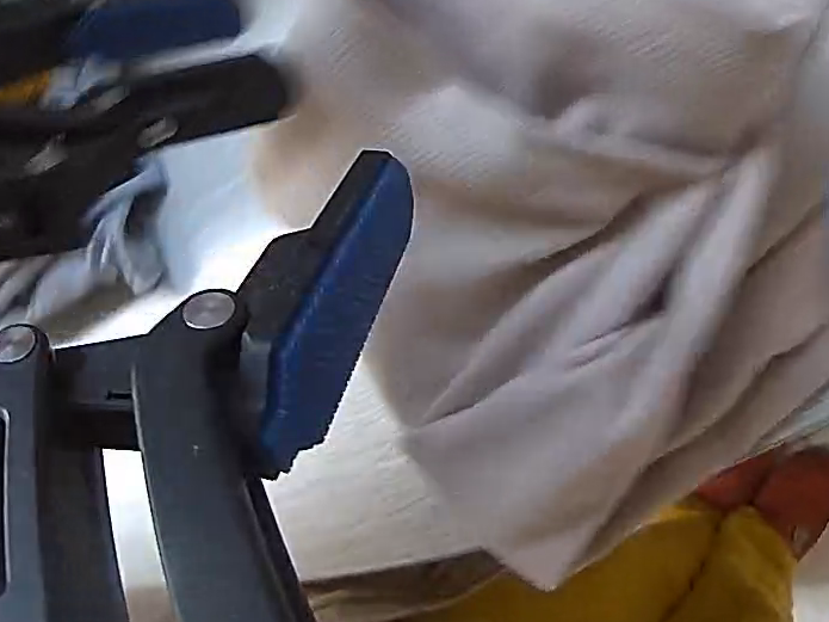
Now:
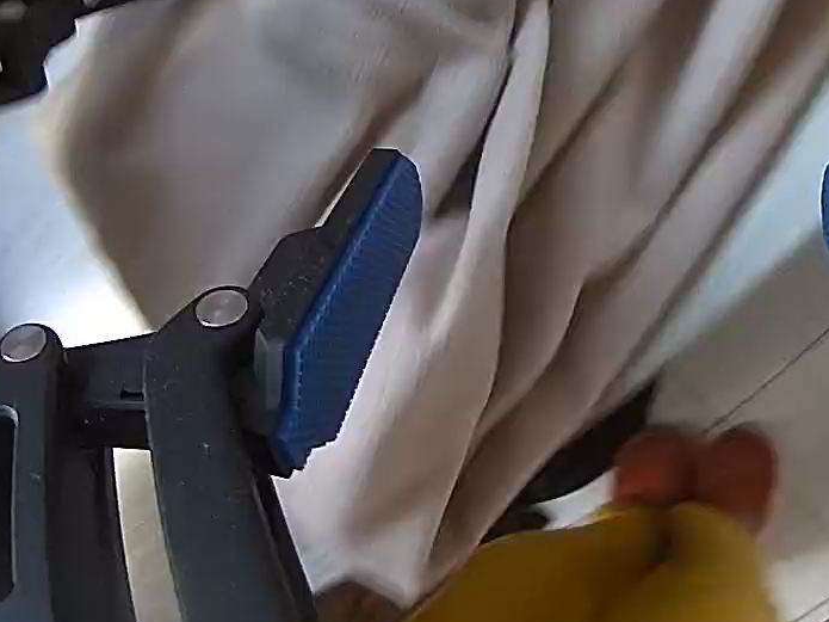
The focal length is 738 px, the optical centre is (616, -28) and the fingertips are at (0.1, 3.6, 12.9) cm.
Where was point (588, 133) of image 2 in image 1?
[788, 246]
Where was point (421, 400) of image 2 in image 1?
[609, 451]
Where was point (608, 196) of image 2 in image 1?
[798, 295]
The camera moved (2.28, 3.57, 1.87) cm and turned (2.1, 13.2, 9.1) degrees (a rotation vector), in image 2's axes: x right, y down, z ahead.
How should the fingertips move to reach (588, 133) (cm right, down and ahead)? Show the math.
In image 1: (788, 246)
Lens distortion: too large to triangulate
Estimated depth ≈ 17.3 cm
Right of the camera = (x - centre x) * depth / focal length = (588 - 616) * 17.3 / 738 = -0.7 cm
Down from the camera = (y - centre y) * depth / focal length = (133 - (-28)) * 17.3 / 738 = 3.8 cm
Offset = (right, down, depth) - fingertips = (-0.7, 3.8, 17.3) - (0.1, 3.6, 12.9) = (-0.8, 0.2, 4.4) cm
Between the fingers? no
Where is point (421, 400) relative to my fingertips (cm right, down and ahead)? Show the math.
In image 1: (609, 451)
Lens distortion: too large to triangulate
Estimated depth ≈ 14.3 cm
Right of the camera ≈ -4.4 cm
Down from the camera ≈ 9.7 cm
Offset = (right, down, depth) - fingertips = (-4.4, 9.7, 14.3) - (0.1, 3.6, 12.9) = (-4.5, 6.1, 1.4) cm
Between the fingers? no
